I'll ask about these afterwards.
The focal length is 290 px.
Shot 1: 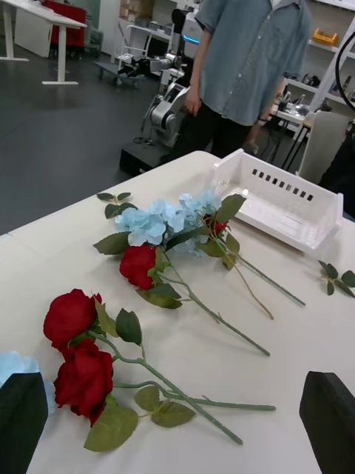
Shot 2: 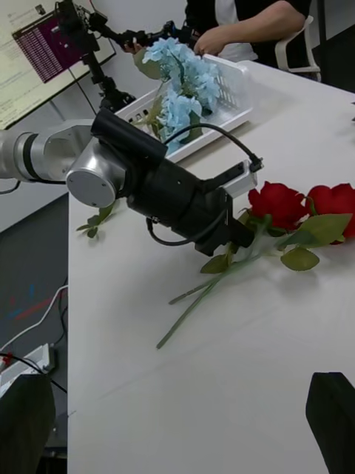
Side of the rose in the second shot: right.
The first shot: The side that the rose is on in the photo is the left.
